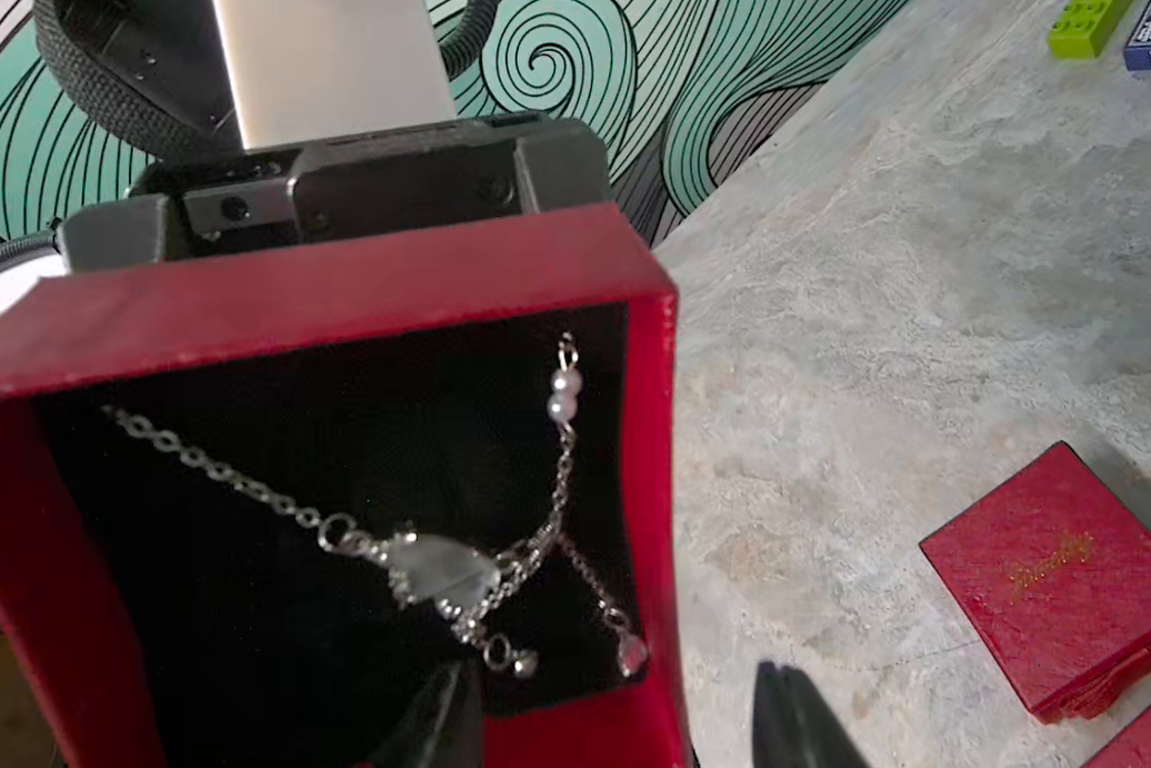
Ignore everything else; how wide is the red jewelry box at (1080, 599), in centimetres?
A gripper closing on the red jewelry box at (1080, 599) needs an opening of about 8.2 centimetres.
